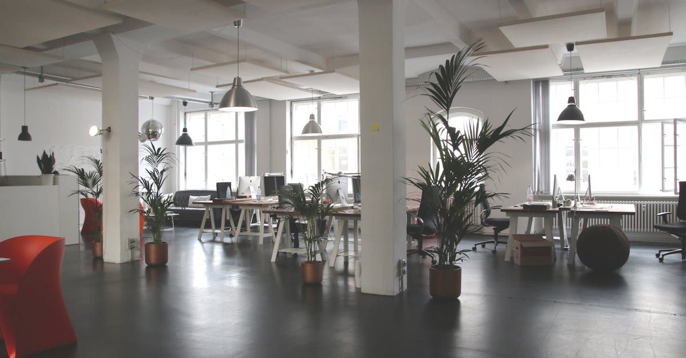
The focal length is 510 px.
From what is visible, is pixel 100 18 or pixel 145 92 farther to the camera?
pixel 145 92

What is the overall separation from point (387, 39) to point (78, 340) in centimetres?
379

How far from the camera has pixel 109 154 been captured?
284 inches

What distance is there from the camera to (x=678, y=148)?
29.3 feet

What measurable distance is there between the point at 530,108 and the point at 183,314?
7773mm

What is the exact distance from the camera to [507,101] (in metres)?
10.1

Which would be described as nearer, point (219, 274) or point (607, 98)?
point (219, 274)

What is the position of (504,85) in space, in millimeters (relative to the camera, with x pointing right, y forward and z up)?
(3210, 10102, 1852)

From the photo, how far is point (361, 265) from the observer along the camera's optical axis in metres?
5.33

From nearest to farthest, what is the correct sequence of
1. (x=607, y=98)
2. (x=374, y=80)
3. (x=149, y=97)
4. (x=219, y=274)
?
(x=374, y=80), (x=219, y=274), (x=607, y=98), (x=149, y=97)

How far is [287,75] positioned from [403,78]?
4.30 meters

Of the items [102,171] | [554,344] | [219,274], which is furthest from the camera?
[102,171]

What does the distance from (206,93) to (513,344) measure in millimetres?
11470

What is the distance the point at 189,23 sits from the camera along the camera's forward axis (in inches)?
227

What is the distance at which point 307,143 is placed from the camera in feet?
42.2

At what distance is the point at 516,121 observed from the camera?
9.99 metres

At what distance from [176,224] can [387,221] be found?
8.64 meters

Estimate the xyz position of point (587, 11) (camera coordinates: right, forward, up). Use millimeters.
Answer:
(2721, 5645, 1867)

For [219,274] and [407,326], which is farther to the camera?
[219,274]

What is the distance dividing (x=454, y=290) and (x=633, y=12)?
14.9 ft

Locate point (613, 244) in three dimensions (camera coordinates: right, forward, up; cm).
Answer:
(331, 621, -80)

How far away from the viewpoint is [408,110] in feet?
36.3

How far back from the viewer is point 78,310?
4.72 meters
